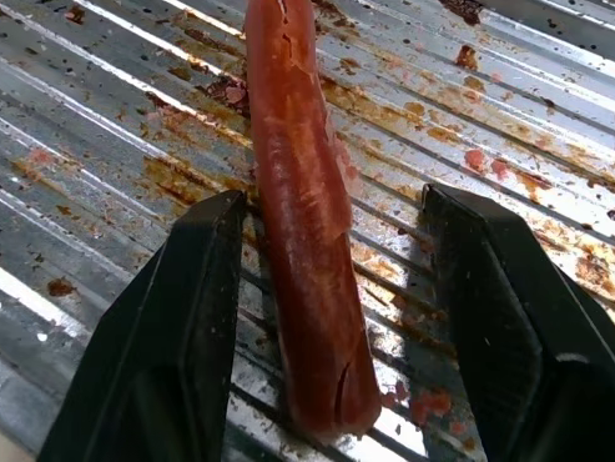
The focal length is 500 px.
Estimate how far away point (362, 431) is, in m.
0.081
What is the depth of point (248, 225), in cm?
10.6
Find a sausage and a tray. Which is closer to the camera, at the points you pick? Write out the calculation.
Sausage: at (300, 159), depth ≈ 9.4 cm
Tray: at (84, 5), depth ≈ 13.3 cm
Comparison: 9.4 < 13.3
Closer to the camera: sausage
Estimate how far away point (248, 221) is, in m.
0.106
